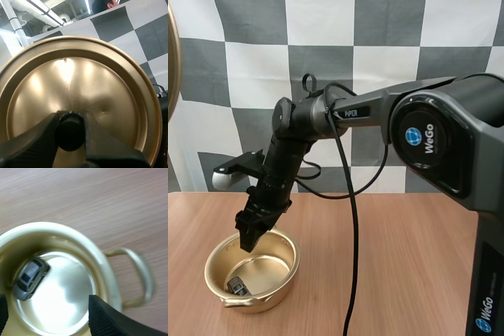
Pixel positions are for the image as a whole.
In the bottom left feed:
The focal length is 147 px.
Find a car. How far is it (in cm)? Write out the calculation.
Location: (31, 277)
Endpoints: (16, 298), (42, 259)
Size in the image = √((42 - 16)² + (298 - 259)²) = 47 px
Physical size ≈ 6.8 cm
Distance from the camera = focal length · physical size / size in the image = 147 · 6.8 / 47 = 21.3 cm
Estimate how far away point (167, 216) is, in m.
0.190
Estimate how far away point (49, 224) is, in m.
0.155
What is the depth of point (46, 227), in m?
0.155
